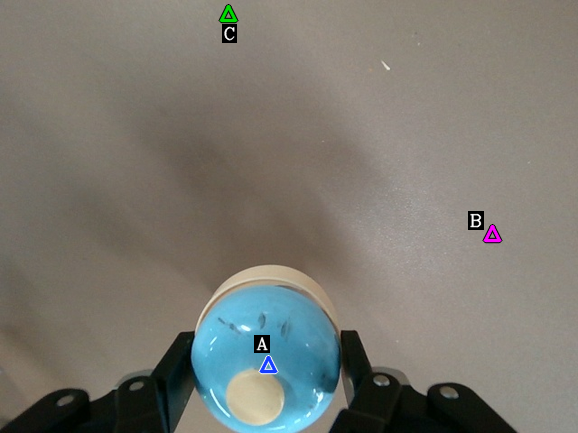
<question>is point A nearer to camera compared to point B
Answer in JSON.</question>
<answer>{"result": true}</answer>
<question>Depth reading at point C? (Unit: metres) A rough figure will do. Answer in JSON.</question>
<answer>{"result_m": 0.20}</answer>
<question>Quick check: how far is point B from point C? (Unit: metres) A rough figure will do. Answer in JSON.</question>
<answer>{"result_m": 0.20}</answer>
